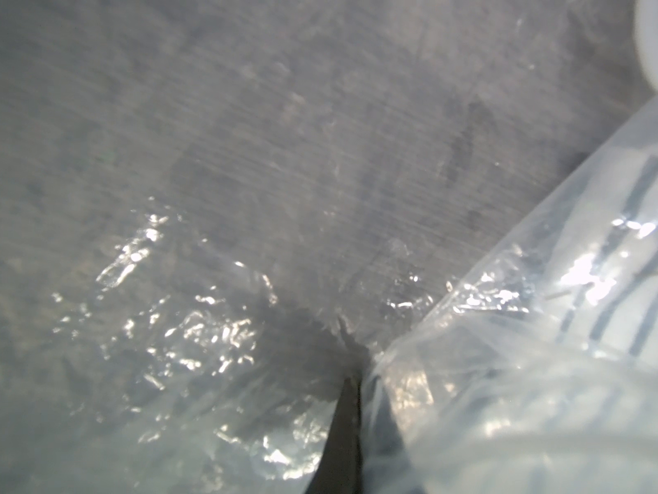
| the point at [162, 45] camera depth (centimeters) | 7.6 |
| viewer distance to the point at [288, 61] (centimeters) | 7.7 |
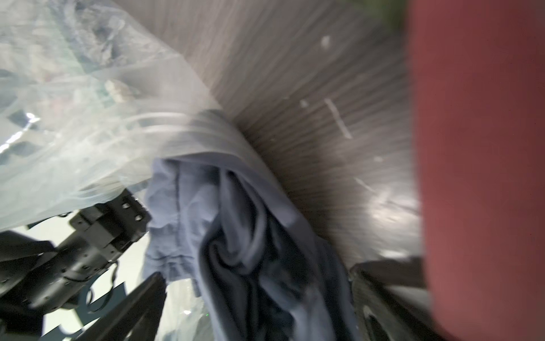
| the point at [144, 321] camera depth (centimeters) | 8.1 |
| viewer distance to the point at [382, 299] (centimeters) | 7.7 |
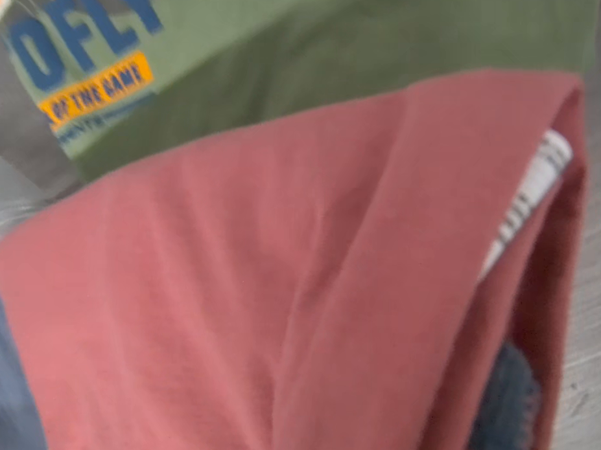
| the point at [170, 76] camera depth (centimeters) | 22.6 |
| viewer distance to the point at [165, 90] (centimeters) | 22.9 |
